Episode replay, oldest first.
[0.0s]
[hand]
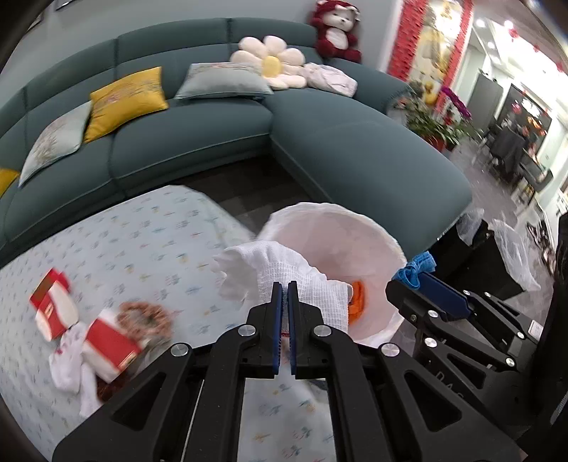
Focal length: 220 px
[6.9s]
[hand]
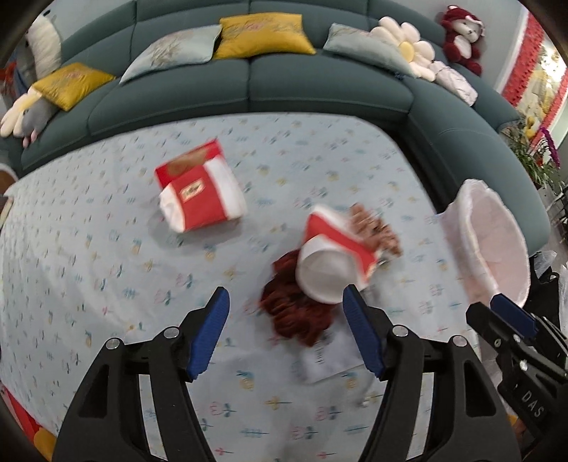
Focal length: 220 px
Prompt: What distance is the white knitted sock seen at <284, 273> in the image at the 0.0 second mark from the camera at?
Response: 5.2 in.

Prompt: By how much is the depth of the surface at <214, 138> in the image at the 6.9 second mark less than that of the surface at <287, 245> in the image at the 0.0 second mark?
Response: 2.4 in.

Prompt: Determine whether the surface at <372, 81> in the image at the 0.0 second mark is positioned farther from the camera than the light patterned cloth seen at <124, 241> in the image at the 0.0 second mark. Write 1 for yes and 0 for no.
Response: 1

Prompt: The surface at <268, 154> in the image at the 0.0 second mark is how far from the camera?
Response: 39.4 in.

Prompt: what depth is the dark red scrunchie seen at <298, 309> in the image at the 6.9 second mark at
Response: 6.7 in.

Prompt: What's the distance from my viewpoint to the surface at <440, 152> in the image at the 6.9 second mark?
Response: 23.8 in.

